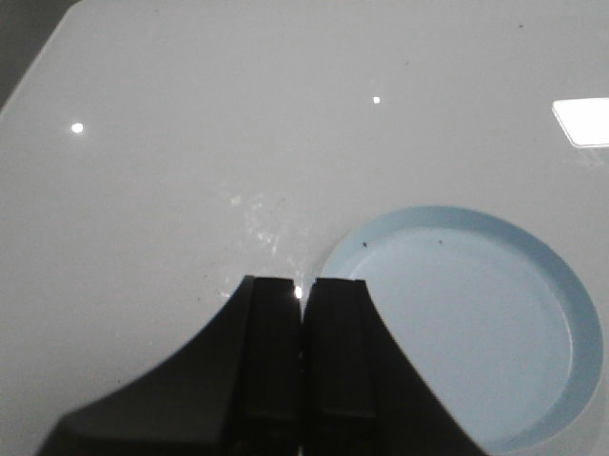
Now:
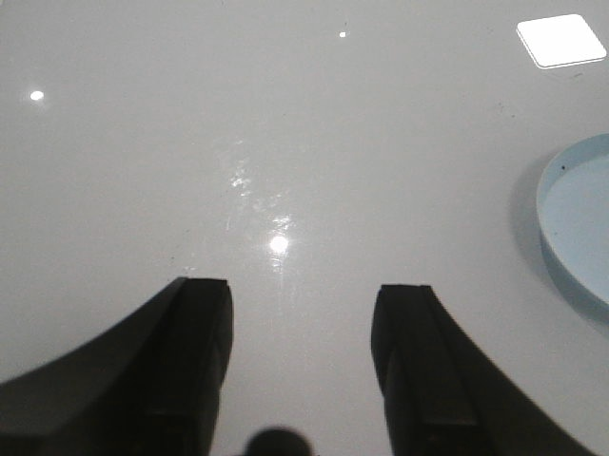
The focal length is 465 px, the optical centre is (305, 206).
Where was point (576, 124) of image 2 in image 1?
out of view
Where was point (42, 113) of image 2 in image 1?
[87, 119]
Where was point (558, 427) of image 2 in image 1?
on the gripper
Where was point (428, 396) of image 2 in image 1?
on the gripper
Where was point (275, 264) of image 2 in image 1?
hidden
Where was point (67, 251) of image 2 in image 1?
[92, 258]
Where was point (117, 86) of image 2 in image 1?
[167, 100]
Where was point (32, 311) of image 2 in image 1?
[46, 319]
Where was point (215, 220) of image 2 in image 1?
[256, 241]
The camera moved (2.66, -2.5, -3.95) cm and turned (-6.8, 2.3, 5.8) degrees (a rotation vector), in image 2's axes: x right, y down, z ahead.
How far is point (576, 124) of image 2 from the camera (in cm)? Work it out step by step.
Match in image 1: out of view, so can't triangulate
Depth: about 44.7 cm
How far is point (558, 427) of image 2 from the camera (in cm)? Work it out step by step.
Match in image 1: it moves with the camera, so can't triangulate
Depth: about 6.9 cm
